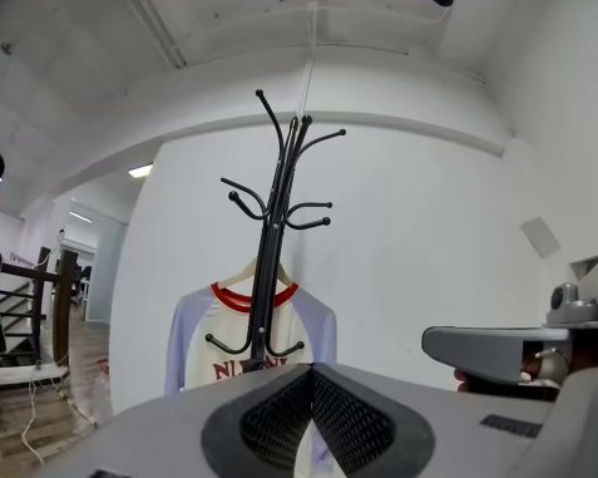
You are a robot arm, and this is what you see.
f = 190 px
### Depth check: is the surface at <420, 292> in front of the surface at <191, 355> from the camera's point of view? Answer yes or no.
No

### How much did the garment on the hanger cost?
The photo doesn't show a price, so I can't tell what it cost.

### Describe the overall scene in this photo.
A black coat stand with curved hooks is in front of a plain white wall, with a cream and lavender long-sleeved top with a red collar on a hanger. Grey and black gripper parts fill the bottom and right of the view. On the left are dark stairs, a wood-look floor and an opening into another lit area.

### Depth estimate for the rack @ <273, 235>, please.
46.4cm

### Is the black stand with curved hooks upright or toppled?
Upright

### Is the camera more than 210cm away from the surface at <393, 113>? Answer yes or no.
No

